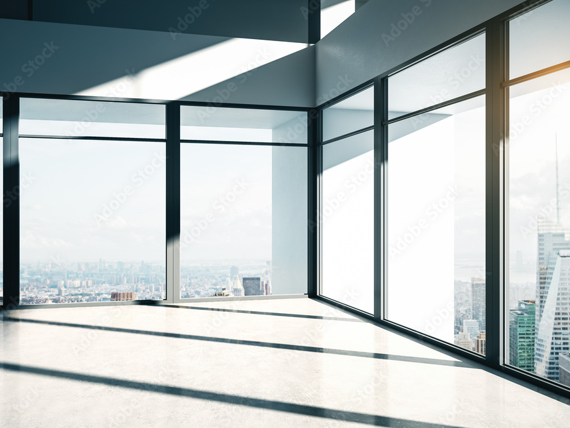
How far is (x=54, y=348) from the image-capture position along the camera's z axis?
5.12 metres

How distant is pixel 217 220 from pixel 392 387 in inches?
183

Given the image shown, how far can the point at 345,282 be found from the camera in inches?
304

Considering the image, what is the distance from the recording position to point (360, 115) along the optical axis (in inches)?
280

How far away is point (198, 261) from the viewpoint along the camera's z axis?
7982 mm

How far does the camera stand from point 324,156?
835cm

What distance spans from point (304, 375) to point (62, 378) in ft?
6.51

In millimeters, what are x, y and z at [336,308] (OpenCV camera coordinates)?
(751, 1375, 7480)

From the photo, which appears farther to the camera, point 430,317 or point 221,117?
point 221,117

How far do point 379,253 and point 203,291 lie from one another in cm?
302

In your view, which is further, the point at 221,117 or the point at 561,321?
the point at 221,117

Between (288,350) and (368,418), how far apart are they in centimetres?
181

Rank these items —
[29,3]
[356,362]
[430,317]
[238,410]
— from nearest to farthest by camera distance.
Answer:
1. [238,410]
2. [356,362]
3. [430,317]
4. [29,3]

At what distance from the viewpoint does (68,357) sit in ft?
15.7

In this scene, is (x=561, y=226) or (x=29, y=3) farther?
(x=29, y=3)

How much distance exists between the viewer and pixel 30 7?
745cm

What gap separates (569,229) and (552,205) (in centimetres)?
25

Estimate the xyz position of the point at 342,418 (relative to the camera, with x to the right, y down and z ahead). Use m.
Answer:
(0.38, 1.34, 3.40)

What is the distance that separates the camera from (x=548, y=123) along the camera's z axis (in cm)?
406

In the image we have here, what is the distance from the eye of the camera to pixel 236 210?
8154 mm

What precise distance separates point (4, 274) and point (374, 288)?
16.9 ft

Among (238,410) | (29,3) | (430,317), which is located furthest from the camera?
(29,3)

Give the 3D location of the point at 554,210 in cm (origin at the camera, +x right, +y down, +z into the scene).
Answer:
(205, -3, 397)
